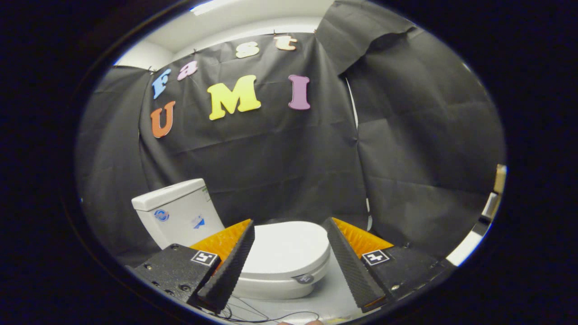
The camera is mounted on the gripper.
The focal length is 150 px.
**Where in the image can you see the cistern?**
column 178, row 212

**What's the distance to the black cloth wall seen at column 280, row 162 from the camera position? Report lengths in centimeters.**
104.5

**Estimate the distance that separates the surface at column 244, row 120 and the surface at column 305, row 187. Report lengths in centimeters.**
72.6

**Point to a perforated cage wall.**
perforated cage wall not visible

